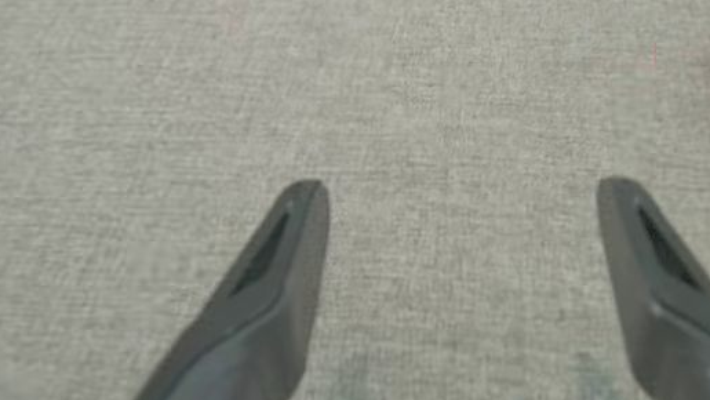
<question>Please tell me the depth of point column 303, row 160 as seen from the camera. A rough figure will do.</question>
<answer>17 centimeters</answer>
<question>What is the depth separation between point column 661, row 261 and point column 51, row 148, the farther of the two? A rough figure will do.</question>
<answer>10 centimeters</answer>
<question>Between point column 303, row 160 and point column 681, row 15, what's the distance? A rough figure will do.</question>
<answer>12 centimeters</answer>
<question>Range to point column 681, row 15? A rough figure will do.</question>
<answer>19 centimeters</answer>
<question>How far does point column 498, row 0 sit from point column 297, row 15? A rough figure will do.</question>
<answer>6 centimeters</answer>
